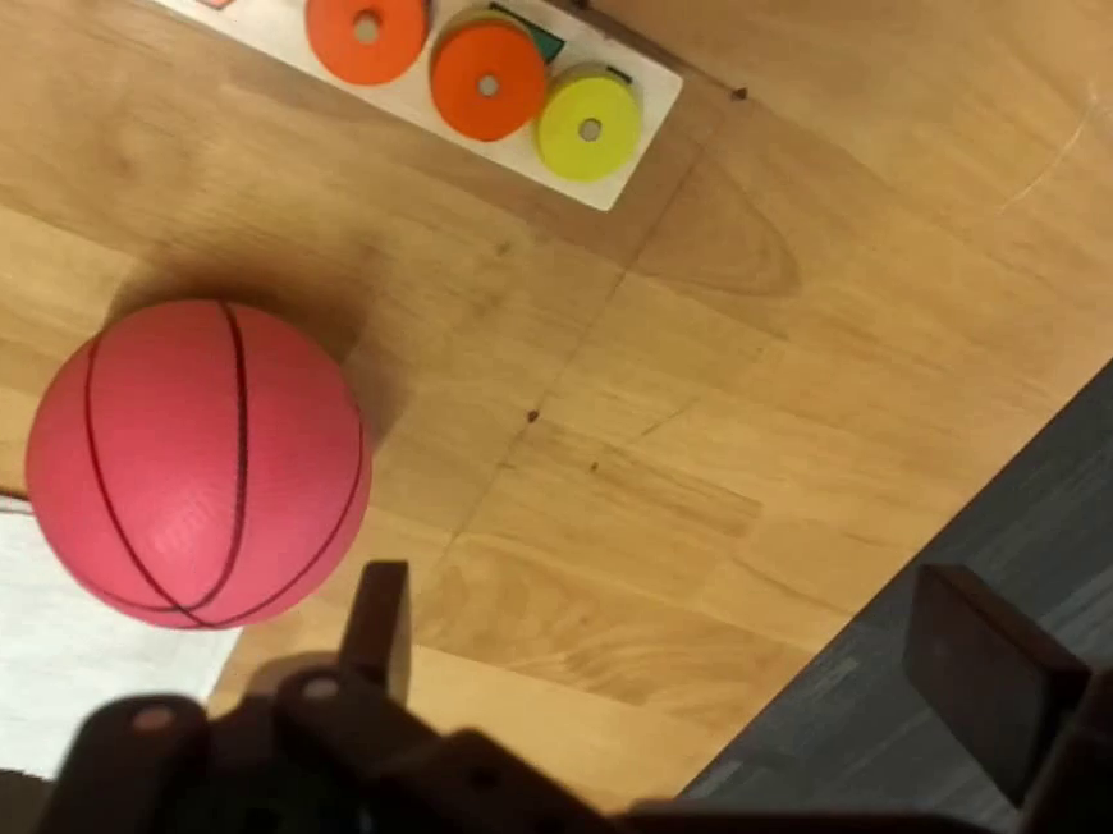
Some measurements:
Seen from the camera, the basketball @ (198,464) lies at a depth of 30 cm.
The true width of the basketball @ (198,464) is 11 cm.
